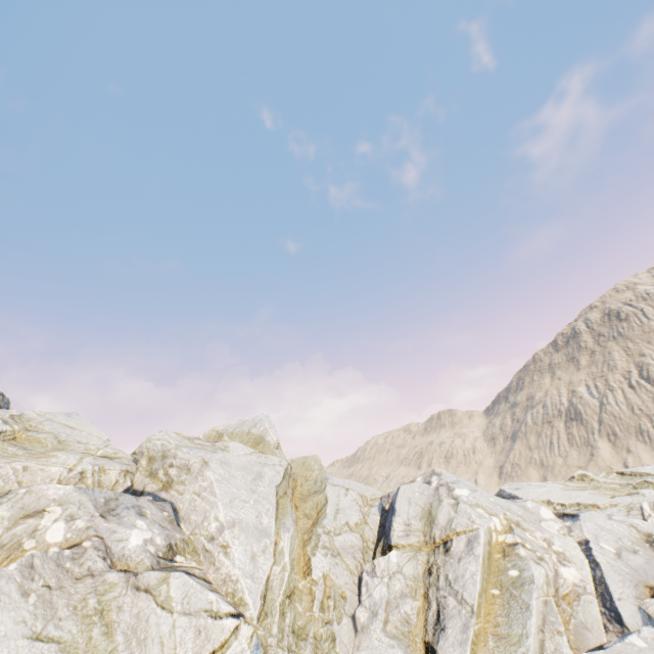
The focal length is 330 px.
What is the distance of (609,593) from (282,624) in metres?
10.5

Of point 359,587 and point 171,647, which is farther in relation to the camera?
point 359,587

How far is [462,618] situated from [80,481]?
14155 millimetres

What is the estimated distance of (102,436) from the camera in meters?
16.8

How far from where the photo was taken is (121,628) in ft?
27.9

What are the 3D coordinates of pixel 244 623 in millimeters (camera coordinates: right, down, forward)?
(-2356, 8504, 9367)

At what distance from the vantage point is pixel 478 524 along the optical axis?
468 inches

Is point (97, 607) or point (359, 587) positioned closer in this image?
point (97, 607)

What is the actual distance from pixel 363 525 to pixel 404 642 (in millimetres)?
5138

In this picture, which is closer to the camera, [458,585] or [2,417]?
[458,585]

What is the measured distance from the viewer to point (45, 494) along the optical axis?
10602 millimetres

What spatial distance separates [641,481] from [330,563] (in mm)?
23128

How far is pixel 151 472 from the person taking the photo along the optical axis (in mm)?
14500

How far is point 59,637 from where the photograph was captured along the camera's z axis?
26.2 ft

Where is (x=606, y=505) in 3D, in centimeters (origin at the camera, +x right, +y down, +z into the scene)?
(1720, 1097, 2012)

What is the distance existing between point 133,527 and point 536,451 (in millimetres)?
75671

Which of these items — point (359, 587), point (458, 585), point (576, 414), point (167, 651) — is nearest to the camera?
point (167, 651)

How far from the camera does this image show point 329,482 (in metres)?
16.8

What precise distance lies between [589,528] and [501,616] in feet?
21.1

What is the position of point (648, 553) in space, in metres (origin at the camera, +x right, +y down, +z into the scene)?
(12.17, 8.57, 12.38)

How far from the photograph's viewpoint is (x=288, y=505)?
14.8 metres

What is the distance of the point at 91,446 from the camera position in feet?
50.5

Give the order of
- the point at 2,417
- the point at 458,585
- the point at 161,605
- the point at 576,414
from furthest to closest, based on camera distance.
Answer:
1. the point at 576,414
2. the point at 2,417
3. the point at 458,585
4. the point at 161,605
